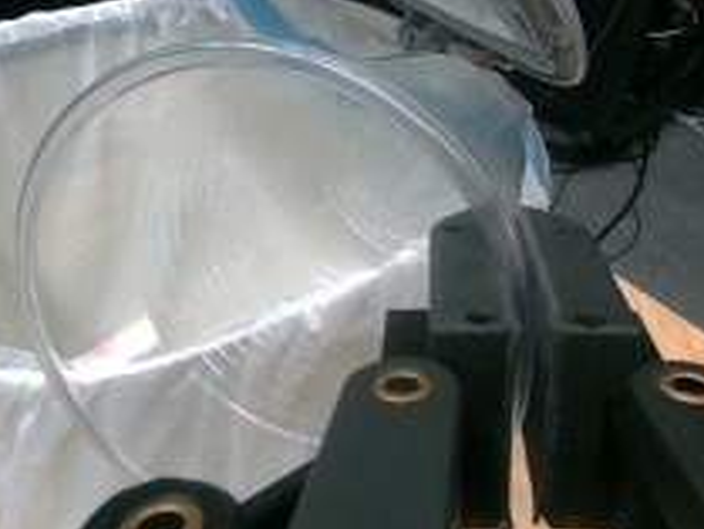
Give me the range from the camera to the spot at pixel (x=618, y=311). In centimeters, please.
Looks like 7.9 cm.
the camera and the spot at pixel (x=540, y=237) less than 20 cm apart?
Yes.
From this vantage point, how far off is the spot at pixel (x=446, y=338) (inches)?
Close to 3.1 in.
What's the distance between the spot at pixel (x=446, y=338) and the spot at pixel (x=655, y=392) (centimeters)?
Estimated: 2.2 cm.
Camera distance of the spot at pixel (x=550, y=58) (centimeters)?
About 20.6 cm from the camera.
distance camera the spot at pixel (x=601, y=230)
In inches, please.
Looks like 62.4 in.
